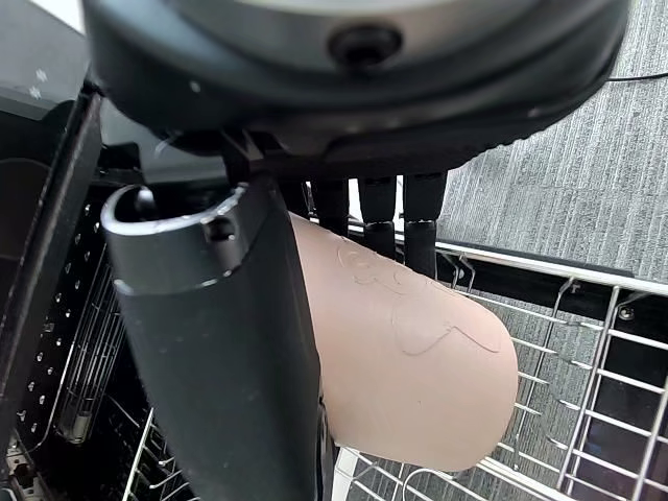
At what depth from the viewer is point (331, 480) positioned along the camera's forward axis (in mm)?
97

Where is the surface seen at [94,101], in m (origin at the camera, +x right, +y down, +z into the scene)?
(-0.133, -0.089, 0.173)

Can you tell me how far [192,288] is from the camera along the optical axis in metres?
0.050

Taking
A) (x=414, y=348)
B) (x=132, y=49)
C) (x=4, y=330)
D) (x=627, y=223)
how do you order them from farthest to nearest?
(x=627, y=223) → (x=4, y=330) → (x=414, y=348) → (x=132, y=49)

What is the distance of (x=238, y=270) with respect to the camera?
0.053 meters

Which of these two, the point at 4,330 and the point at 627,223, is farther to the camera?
the point at 627,223

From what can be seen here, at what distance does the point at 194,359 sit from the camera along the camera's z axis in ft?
0.178

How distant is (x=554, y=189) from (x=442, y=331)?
0.672m

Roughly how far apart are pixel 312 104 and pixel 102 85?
0.102 ft

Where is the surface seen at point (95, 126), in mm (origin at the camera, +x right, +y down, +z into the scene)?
(-135, -76, 177)

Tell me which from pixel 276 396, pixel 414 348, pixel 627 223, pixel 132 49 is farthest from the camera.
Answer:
pixel 627 223

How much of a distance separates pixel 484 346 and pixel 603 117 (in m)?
0.735

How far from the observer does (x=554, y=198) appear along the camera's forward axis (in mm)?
619

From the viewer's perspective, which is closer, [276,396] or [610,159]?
[276,396]

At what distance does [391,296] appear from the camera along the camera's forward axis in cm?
10.6

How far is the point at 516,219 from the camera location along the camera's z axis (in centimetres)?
65.1

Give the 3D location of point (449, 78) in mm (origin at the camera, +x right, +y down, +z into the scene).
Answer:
(16, -25, 43)

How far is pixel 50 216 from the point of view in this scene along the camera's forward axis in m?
0.170

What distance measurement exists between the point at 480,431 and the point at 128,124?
0.143 metres

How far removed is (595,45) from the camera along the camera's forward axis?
0.139 ft

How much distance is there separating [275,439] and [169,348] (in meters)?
0.030

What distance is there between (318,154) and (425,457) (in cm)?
11.5
